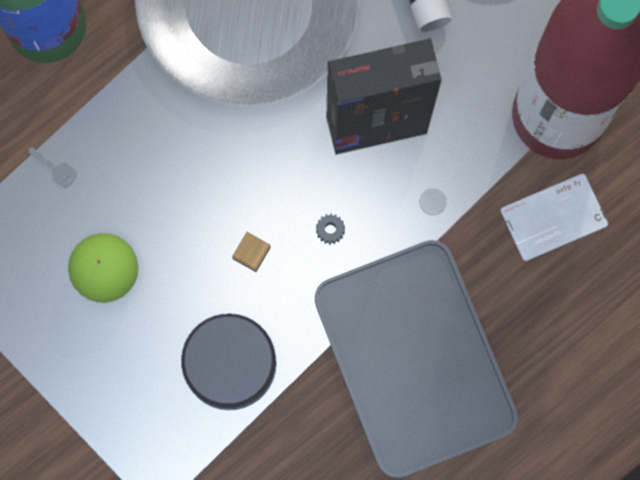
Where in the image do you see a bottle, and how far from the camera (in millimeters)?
(578, 76), 1274 millimeters

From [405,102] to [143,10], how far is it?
0.289 meters

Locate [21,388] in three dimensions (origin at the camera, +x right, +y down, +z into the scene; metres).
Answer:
(-0.270, 0.135, 1.464)

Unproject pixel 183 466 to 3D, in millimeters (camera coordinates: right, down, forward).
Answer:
(-123, 203, 1451)

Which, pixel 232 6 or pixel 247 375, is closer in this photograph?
pixel 247 375

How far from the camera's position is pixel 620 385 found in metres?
1.466

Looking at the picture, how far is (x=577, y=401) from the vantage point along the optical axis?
1.463 m

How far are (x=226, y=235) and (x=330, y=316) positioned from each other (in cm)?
12.2

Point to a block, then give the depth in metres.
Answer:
[251,252], 1.468 metres

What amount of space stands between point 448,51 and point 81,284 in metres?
0.408

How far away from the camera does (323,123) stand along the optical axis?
1512mm

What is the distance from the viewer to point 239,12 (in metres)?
1.528

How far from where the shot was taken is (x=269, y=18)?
5.009 ft

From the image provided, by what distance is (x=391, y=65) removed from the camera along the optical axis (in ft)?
4.388

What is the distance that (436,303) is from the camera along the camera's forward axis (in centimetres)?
147.7

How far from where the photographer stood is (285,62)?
1.515 m

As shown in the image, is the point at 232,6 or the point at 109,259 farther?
the point at 232,6

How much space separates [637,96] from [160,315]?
1.609ft
